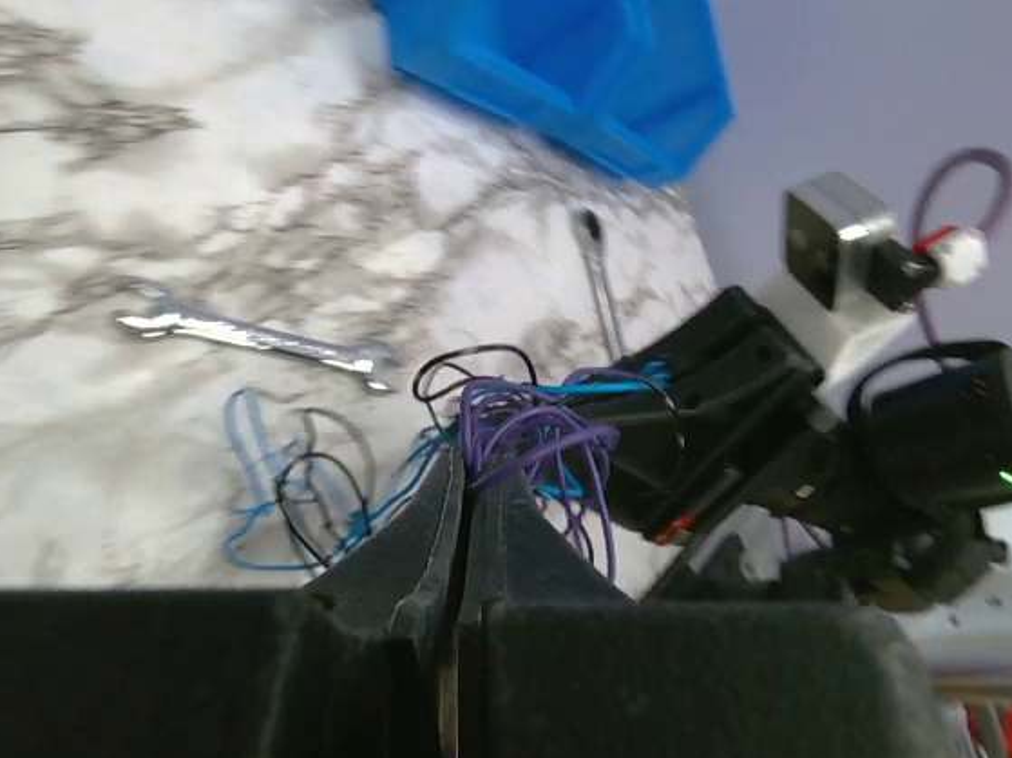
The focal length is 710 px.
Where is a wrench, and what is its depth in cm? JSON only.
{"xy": [167, 315], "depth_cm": 30.8}
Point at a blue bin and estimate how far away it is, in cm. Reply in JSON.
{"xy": [582, 40], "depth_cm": 51.5}
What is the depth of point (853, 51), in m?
0.669
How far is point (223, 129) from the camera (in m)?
0.355
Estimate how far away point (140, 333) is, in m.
0.298
